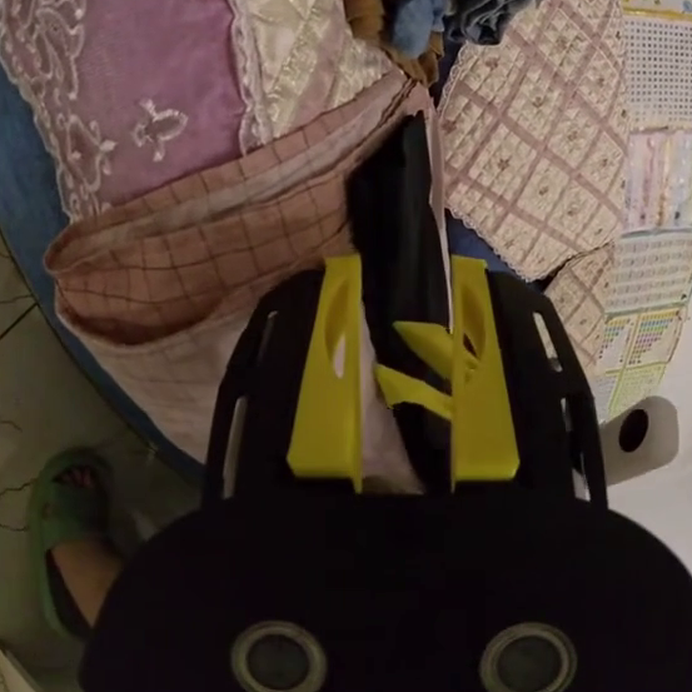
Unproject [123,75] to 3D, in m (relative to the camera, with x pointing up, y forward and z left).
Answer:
(0.175, 0.178, 0.172)

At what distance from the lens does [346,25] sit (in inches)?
9.80

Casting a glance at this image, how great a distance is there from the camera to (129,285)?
0.856ft

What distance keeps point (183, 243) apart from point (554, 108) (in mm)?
1216

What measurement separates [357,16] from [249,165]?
0.20 meters

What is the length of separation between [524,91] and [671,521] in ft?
16.05

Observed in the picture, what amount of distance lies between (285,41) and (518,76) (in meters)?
0.99

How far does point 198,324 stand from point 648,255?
256.4 cm

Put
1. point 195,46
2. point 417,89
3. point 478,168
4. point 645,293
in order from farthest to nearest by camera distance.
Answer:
point 645,293, point 478,168, point 417,89, point 195,46

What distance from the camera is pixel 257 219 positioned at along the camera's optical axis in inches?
9.39

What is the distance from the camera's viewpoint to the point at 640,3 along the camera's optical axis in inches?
28.34

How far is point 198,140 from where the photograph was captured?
0.21 metres

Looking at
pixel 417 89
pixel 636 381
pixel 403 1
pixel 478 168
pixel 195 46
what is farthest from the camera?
pixel 636 381

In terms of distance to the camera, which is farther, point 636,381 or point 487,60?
point 636,381

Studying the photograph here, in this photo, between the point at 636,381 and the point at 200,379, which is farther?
the point at 636,381

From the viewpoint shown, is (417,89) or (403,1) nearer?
(403,1)

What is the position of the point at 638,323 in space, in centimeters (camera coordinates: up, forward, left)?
(5.2, 206.9, -216.3)

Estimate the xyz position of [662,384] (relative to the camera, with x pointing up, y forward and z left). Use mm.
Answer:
(-551, 2468, -2869)

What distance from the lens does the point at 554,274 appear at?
1.39 metres

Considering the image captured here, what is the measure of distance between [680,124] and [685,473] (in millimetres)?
4363

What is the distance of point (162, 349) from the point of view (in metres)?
0.27

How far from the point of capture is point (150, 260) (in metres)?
0.25

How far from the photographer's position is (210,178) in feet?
0.72
